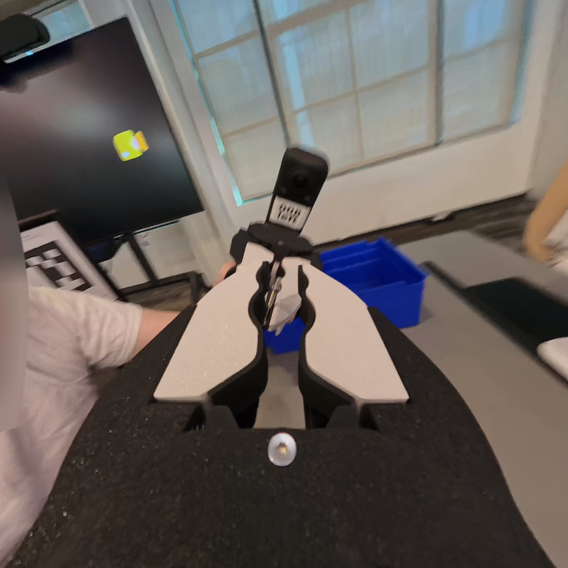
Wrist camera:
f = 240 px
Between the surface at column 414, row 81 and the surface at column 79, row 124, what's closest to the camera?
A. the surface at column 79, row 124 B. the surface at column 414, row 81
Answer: A. the surface at column 79, row 124
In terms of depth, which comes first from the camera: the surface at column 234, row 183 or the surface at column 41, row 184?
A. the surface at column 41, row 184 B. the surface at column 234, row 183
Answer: A. the surface at column 41, row 184
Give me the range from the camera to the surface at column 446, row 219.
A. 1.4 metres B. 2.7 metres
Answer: B. 2.7 metres
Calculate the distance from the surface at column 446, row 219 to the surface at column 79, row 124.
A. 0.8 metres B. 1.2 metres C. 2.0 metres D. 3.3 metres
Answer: D. 3.3 metres
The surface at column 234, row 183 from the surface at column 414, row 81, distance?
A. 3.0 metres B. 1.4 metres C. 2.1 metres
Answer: C. 2.1 metres
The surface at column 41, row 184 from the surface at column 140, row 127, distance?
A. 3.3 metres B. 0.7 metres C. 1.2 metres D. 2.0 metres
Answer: B. 0.7 metres
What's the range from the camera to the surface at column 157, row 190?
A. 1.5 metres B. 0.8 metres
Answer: A. 1.5 metres
